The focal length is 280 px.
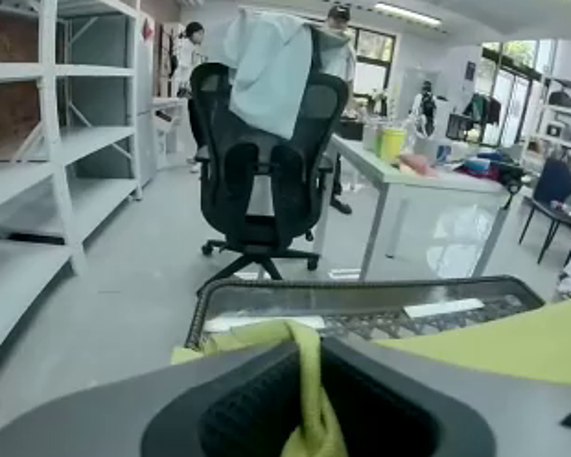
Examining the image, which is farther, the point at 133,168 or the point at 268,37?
the point at 133,168

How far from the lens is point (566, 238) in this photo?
84.61 inches

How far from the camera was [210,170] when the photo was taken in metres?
1.05

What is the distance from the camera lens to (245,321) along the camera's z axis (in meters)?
0.37

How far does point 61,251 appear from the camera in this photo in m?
1.17

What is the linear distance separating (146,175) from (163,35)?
2.56 m

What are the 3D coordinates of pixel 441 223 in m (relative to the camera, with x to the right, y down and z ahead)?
(1.405, -0.028, 2.287)

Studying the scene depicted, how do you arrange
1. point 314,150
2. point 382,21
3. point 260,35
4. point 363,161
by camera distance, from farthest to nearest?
point 382,21 > point 314,150 > point 363,161 > point 260,35

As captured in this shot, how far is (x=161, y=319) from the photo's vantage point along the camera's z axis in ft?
3.78

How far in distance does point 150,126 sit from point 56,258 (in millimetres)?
1654

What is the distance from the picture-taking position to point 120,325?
1.09m

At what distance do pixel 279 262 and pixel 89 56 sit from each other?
2.03 meters

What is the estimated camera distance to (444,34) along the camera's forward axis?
4.48 m

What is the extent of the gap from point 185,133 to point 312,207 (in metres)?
3.04

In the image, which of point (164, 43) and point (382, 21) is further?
point (382, 21)

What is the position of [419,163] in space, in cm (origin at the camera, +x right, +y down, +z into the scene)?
(37.3, -18.1, 70.9)

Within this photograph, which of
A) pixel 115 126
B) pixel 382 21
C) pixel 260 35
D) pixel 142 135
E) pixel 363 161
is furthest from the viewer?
pixel 382 21

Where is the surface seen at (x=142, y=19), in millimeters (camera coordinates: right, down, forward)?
(-1120, -1563, 1671)

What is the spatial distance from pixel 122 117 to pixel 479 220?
339.3 cm

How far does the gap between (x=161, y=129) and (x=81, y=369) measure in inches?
98.56

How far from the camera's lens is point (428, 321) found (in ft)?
1.27

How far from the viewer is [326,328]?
0.38 meters

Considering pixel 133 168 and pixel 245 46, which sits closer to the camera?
pixel 245 46
